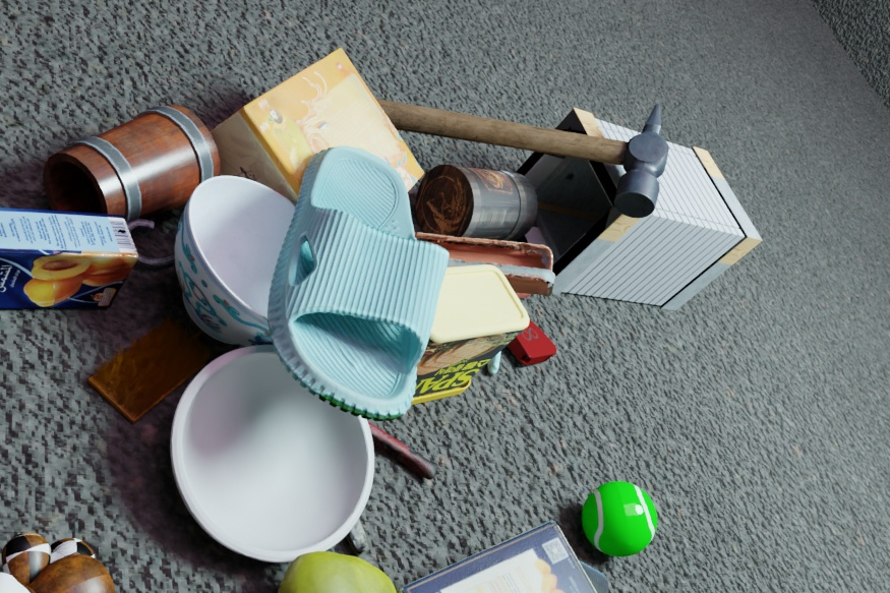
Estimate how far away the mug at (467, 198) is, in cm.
98.6
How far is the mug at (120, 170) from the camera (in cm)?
71.7
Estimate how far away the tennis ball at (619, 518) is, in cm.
82.0
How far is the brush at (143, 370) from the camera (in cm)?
67.7
